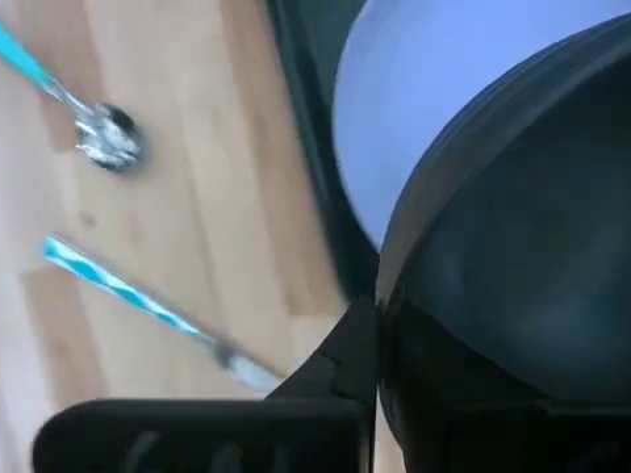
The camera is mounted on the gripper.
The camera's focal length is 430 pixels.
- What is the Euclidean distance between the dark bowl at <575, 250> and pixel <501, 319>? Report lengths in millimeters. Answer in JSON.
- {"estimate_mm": 33}
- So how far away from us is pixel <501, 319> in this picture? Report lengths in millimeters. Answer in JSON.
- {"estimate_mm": 139}
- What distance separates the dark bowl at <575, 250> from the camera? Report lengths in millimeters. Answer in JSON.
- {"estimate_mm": 136}
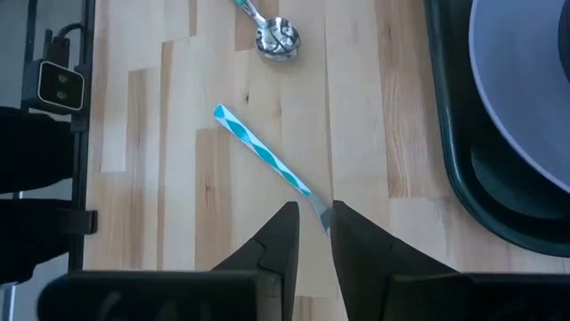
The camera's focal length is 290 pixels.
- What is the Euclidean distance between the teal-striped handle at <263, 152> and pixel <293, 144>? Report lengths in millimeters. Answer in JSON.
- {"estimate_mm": 28}
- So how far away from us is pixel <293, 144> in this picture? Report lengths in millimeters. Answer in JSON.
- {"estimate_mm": 256}
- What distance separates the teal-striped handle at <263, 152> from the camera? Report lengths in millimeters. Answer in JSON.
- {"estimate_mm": 254}
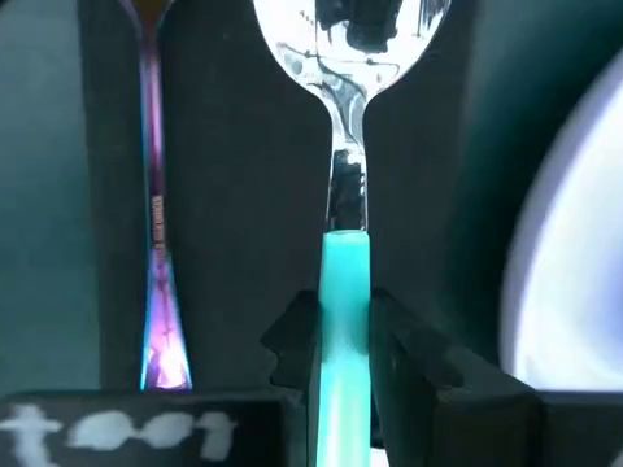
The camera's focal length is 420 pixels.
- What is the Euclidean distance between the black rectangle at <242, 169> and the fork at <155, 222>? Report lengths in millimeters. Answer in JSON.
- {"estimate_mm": 34}
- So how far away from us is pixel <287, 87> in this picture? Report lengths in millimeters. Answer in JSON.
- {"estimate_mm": 137}
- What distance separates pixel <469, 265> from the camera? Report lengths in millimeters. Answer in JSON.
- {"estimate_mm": 171}
